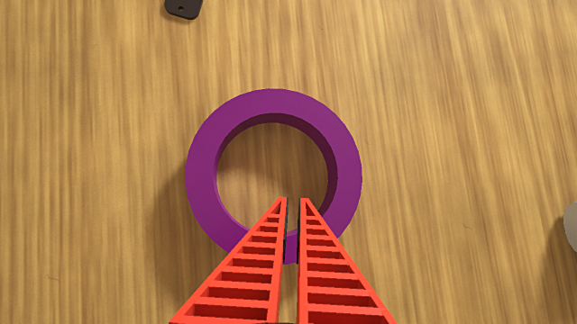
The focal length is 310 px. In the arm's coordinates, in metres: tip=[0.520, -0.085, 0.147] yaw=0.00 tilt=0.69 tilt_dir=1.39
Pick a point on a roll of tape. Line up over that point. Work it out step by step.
Roll of tape: pixel (272, 112)
Spot straight below the gripper: (281, 208)
Error right in the picture ≈ -0.012 m
Error up in the picture ≈ 0.059 m
Picture right, in the arm's axes = (cos(yaw), sin(yaw)) = (cos(0.00), sin(0.00)) = (1.000, 0.000)
Picture up, in the arm's axes = (-sin(yaw), cos(yaw)) = (0.000, 1.000)
Move = error right * picture right + error up * picture up = -0.012 * (1.000, 0.000) + 0.059 * (0.000, 1.000) = (-0.012, 0.059) m
Goal = tip + move = (0.520, -0.085) + (-0.012, 0.059) = (0.508, -0.026) m
Length of the move = sqrt((-0.012)^2 + 0.059^2) = 0.060 m
Already lined up (within 0.02 m)? 0.060 >= 0.02, so no
